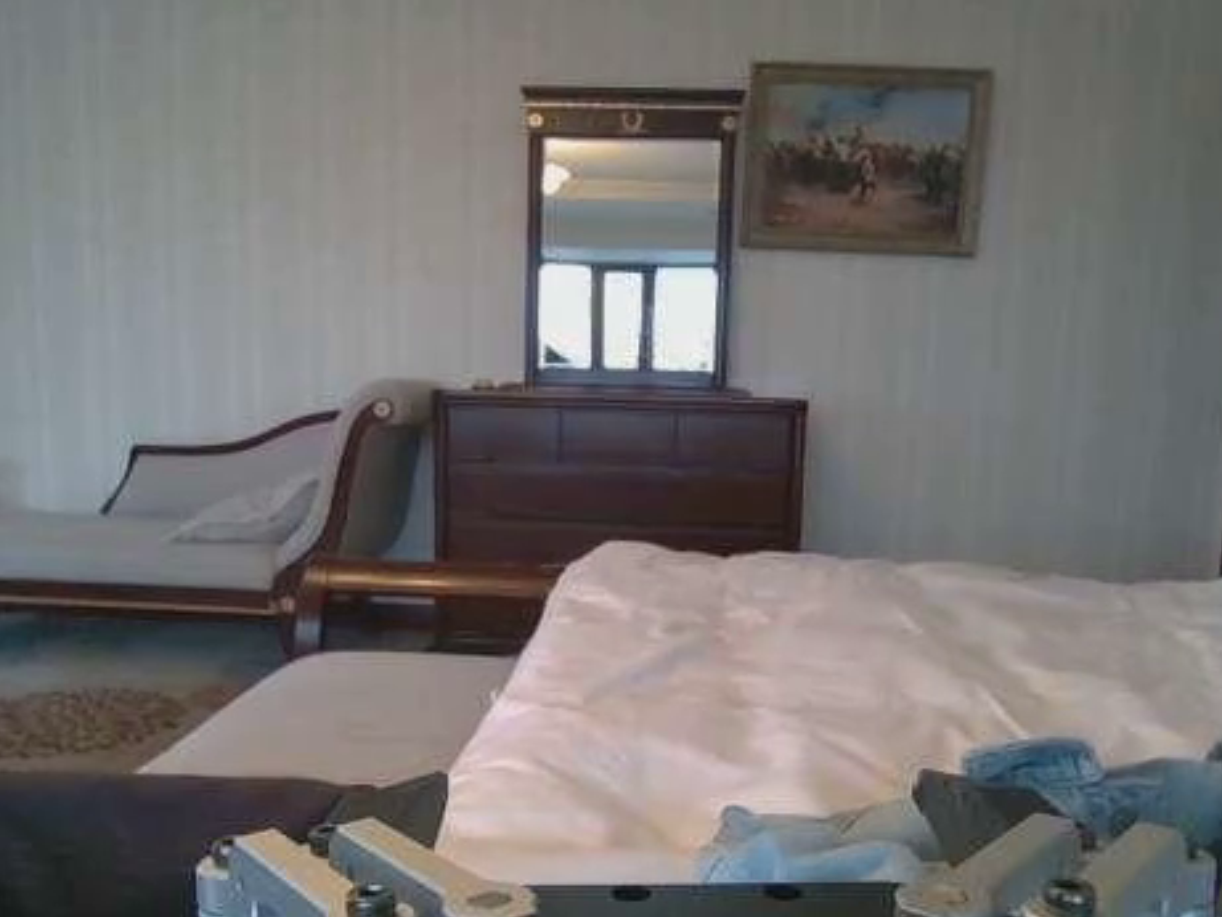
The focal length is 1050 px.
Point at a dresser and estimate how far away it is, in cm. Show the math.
Location: (547, 473)
Opposite edges: (436, 475), (801, 475)
Span in pixels = 801 - 436 = 365 px
True span ~ 114.0 cm
Distance from the camera = focal length * true span / span in pixels = 1050 * 114.0 / 365 = 327.9 cm
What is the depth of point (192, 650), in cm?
338.6
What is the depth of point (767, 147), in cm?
354.8
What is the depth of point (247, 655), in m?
3.338
